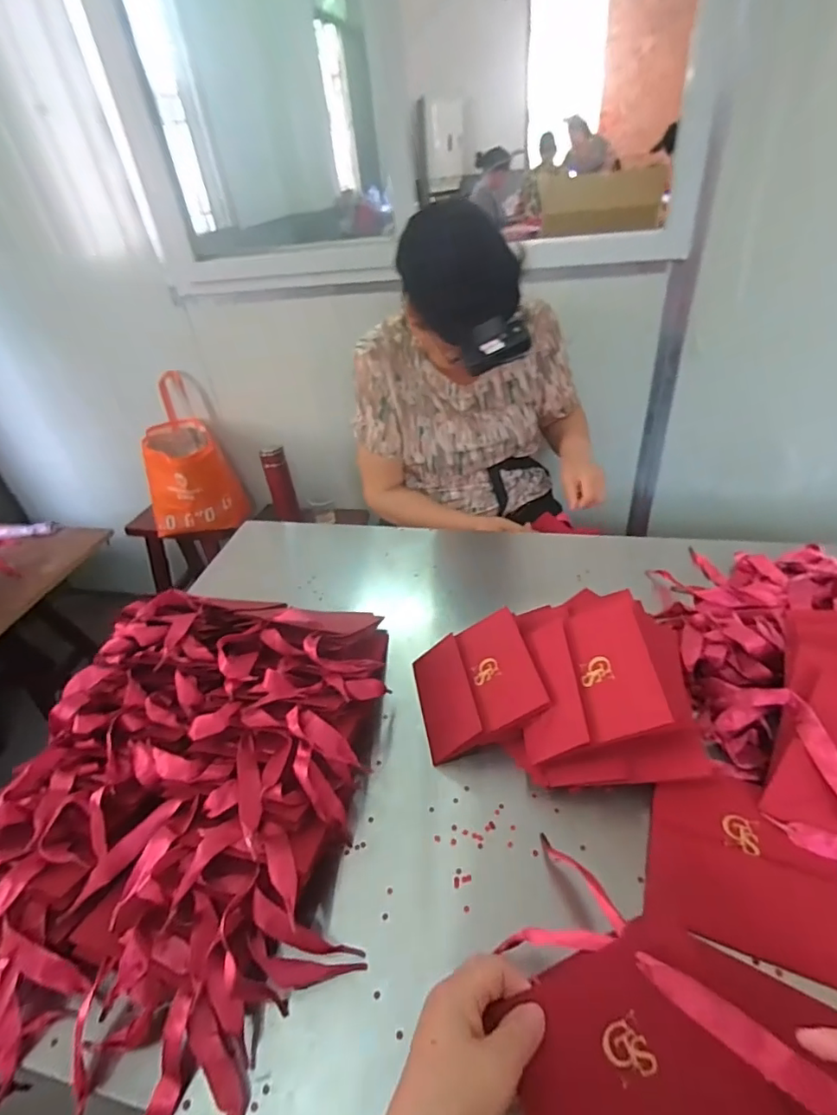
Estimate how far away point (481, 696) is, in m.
0.575
